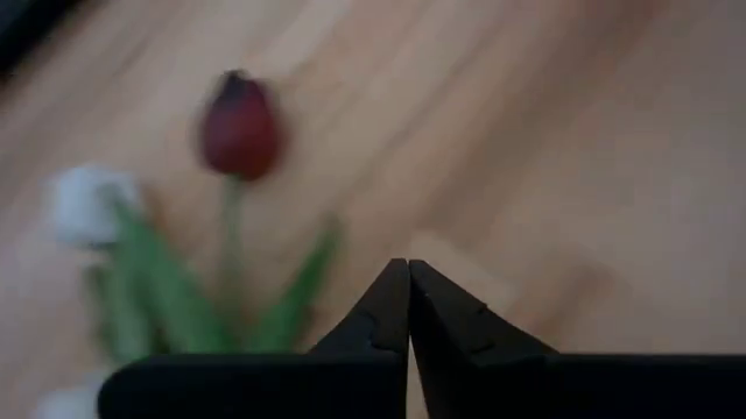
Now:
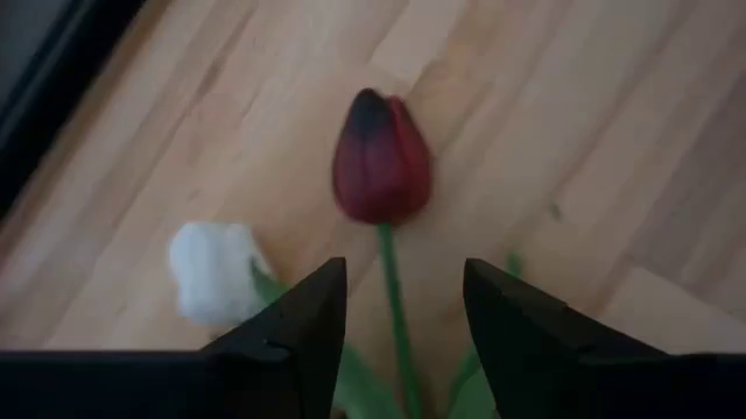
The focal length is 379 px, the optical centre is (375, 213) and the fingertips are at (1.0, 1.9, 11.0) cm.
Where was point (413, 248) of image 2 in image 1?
[262, 202]
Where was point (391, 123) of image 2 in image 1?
[240, 98]
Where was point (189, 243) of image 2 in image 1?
[71, 181]
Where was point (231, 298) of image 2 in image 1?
[100, 226]
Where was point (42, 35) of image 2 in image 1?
out of view
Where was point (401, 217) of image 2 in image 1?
[253, 176]
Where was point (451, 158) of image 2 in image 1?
[307, 134]
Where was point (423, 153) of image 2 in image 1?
[272, 122]
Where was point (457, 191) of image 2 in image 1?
[306, 159]
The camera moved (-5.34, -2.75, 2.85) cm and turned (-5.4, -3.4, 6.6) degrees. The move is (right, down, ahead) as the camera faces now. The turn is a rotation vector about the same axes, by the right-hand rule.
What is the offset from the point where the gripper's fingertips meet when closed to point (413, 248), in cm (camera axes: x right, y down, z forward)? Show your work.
Match in image 1: (262, 202)
Lens distortion: small
Corrected for the turn = (262, 202) rotated by (5.4, 3.4, -6.6) degrees = (283, 178)
Disparity in x = 283 - 413 = -130 px
Pixels from centre = 283 - 375 = -92 px
Depth = (focal length * move right - pixels from centre * move ahead) / disparity = (379 * (-5.34) - (-92) * 2.85) / (-130) = (-2023.86 - (-262.2)) / (-130) = -1761.66 / (-130) = 13.6 cm
Right of the camera = (x - centre x) * depth / focal length = (413 - 375) * 13.6 / 379 = 1.4 cm
Down from the camera = (y - centre y) * depth / focal length = (248 - 213) * 13.6 / 379 = 1.3 cm
From the fingertips = (right, down, depth) - fingertips = (1.4, 1.3, 13.6) - (1.0, 1.9, 11.0) = (0.4, -0.6, 2.6) cm
Between the fingers? no
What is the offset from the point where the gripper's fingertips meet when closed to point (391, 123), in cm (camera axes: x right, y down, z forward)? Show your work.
Match in image 1: (240, 98)
Lens distortion: small
Corrected for the turn = (240, 98) rotated by (5.4, 3.4, -6.6) degrees = (247, 76)
Disparity in x = 247 - 391 = -144 px
Pixels from centre = 247 - 375 = -128 px
Depth = (focal length * move right - pixels from centre * move ahead) / disparity = (379 * (-5.34) - (-128) * 2.85) / (-144) = (-2023.86 - (-364.8)) / (-144) = -1659.06 / (-144) = 11.5 cm
Right of the camera = (x - centre x) * depth / focal length = (391 - 375) * 11.5 / 379 = 0.5 cm
Down from the camera = (y - centre y) * depth / focal length = (123 - 213) * 11.5 / 379 = -2.7 cm
From the fingertips = (right, down, depth) - fingertips = (0.5, -2.7, 11.5) - (1.0, 1.9, 11.0) = (-0.5, -4.6, 0.5) cm
Between the fingers? no
